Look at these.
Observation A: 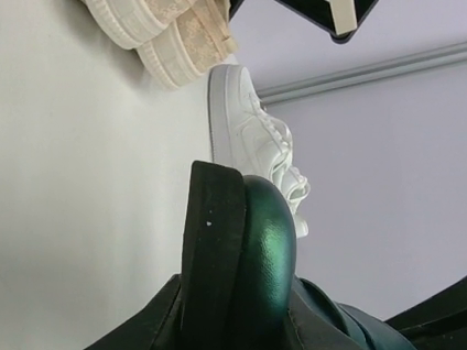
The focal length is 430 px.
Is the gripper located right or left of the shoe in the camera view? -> right
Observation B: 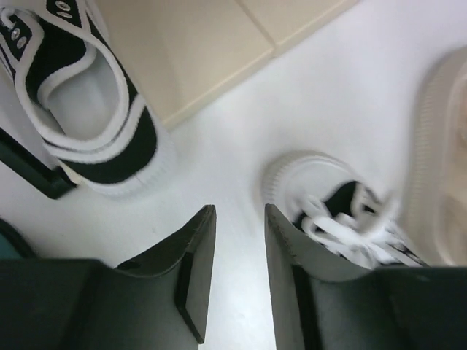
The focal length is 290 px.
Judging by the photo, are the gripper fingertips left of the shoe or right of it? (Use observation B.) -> right
